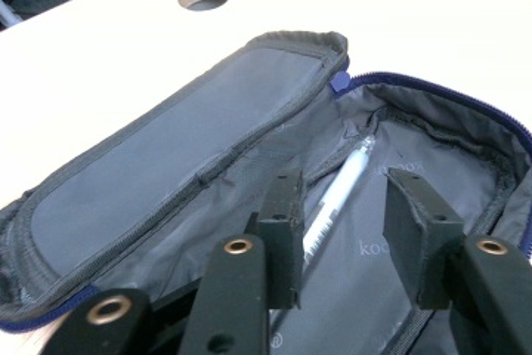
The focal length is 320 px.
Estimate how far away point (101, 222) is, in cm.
14.9
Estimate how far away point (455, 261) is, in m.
0.072
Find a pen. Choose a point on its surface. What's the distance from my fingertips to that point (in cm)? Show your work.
Where the fingertips would meet: pixel (340, 199), depth ≈ 11.4 cm
Pen: pixel (340, 195), depth ≈ 18.0 cm
Ahead = object depth - fingertip depth = 18.0 - 11.4 = 6.6 cm
Right of the fingertips ≈ 0.6 cm
Down from the fingertips ≈ 0.3 cm
Total distance = √(ahead² + right² + down²) = √(6.6² + 0.6² + 0.3²) = 6.6 cm
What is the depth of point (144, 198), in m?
0.152
